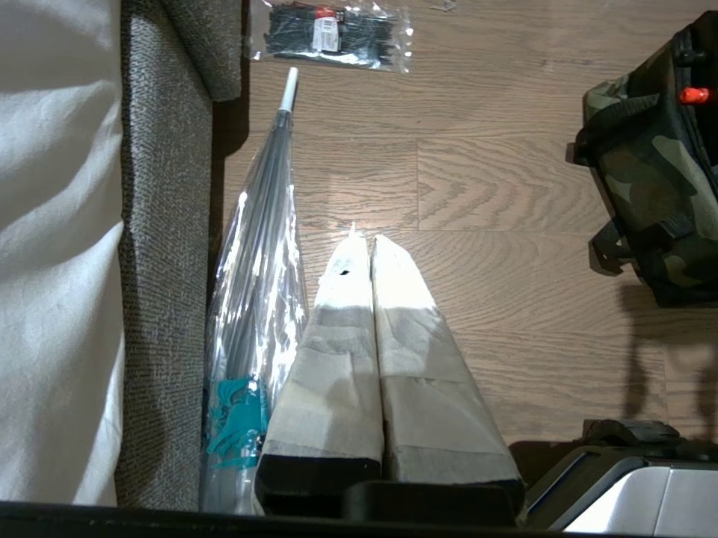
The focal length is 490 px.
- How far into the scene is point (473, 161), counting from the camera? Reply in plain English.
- About 68.7 centimeters.
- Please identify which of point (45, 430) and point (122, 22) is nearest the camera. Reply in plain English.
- Should be point (45, 430).
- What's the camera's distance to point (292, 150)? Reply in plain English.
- About 67.6 centimeters.
